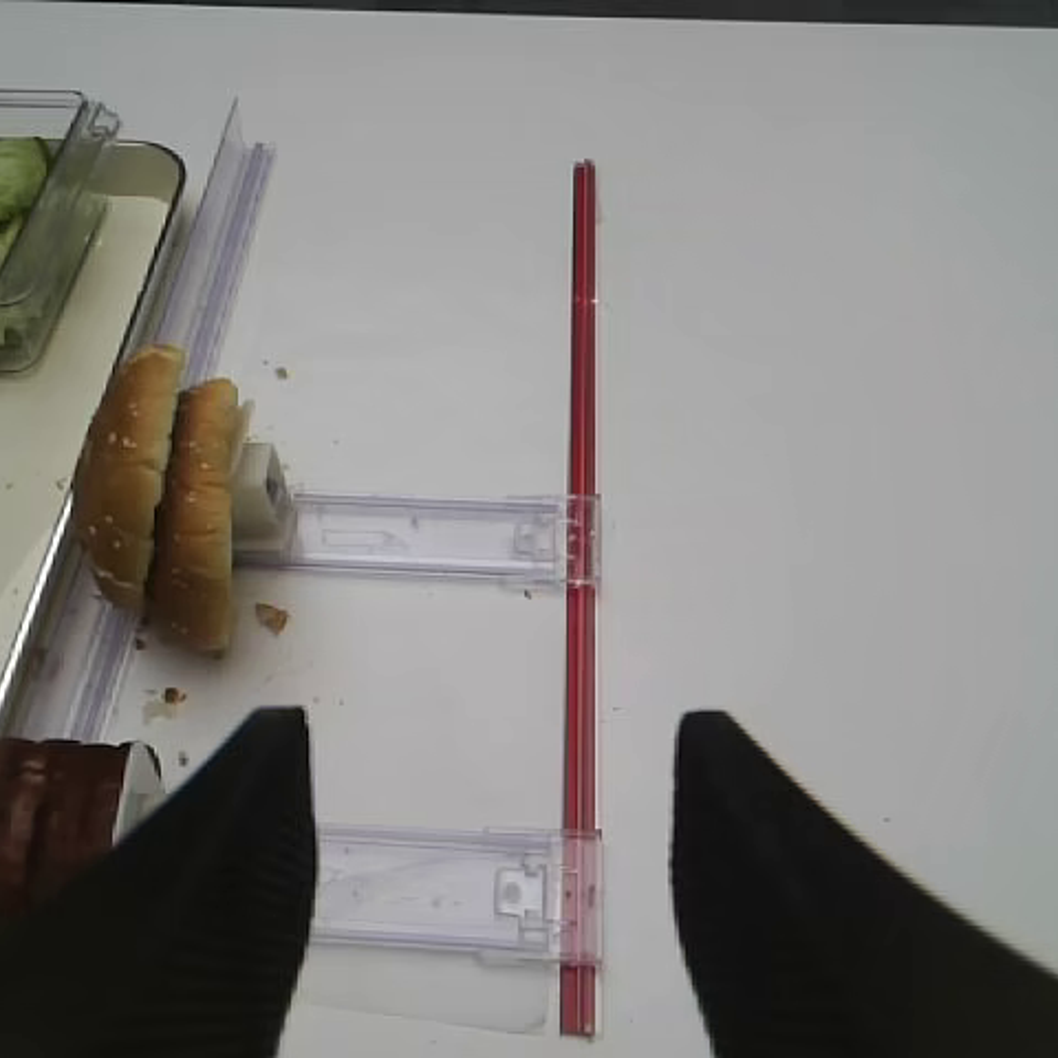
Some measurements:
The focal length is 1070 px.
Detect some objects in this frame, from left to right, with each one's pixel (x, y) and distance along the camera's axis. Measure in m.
1. bread bun: [124, 457], 0.315 m
2. bread bun: [190, 596], 0.334 m
3. clear plastic rail: [195, 314], 0.478 m
4. clear plastic rail: [547, 541], 0.405 m

